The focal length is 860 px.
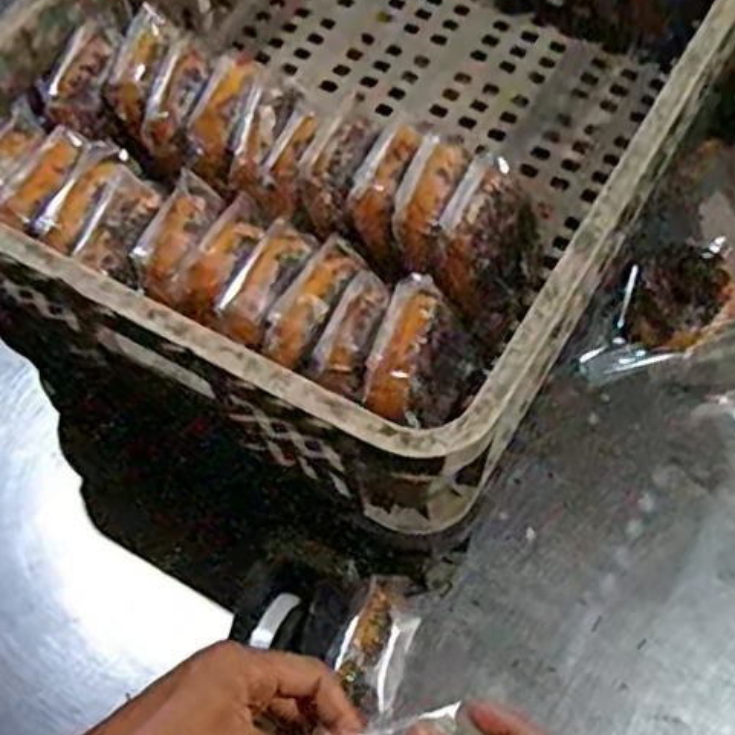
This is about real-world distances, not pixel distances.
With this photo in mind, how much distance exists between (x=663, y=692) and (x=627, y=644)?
4.4 centimetres

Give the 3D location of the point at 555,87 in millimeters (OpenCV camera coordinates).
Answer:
(159, -229, 744)

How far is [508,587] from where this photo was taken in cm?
66.3

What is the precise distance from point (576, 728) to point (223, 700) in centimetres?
35.1

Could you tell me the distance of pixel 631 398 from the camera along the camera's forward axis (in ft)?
2.439

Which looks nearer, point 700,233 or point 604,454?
point 604,454

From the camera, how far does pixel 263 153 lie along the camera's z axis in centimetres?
60.2

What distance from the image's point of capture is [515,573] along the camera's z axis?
668 millimetres

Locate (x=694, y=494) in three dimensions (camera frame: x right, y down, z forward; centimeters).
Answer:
(27.4, 10.8, 70.0)

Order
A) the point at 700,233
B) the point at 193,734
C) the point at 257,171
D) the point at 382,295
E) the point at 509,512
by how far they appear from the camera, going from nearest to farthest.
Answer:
the point at 193,734
the point at 382,295
the point at 257,171
the point at 509,512
the point at 700,233

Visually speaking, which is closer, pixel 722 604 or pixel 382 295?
pixel 382 295

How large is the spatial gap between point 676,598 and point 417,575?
20.5 centimetres

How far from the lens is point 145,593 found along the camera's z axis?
0.689 metres

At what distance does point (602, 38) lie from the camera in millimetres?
748

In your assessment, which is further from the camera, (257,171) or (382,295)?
(257,171)

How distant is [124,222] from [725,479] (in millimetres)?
510

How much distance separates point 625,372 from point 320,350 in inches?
13.79

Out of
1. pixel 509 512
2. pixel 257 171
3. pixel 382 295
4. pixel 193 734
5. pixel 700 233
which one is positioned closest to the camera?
pixel 193 734

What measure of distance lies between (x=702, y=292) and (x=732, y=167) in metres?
0.176

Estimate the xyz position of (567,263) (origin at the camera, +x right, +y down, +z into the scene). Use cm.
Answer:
(11.4, -5.6, 48.9)

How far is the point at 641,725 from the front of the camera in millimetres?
606

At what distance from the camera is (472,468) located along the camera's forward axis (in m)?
0.556

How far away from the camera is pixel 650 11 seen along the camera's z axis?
725mm
